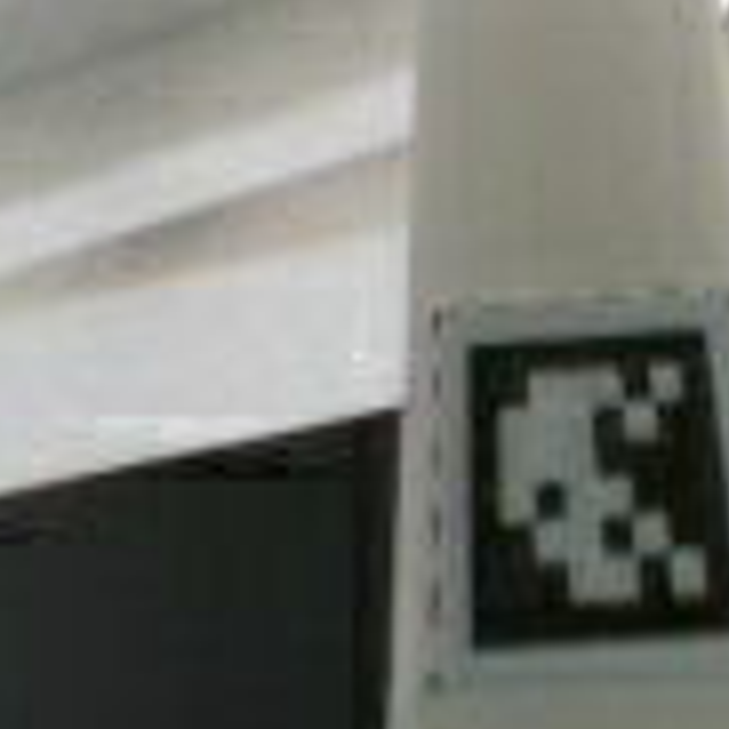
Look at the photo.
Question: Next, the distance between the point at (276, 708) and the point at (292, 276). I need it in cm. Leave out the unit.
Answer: 9.0

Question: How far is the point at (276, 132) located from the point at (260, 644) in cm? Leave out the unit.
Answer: 9.2

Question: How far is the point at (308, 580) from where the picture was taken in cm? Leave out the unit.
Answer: 27.6

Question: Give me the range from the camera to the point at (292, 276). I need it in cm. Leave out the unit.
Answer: 21.7

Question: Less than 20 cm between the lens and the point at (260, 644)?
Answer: No.

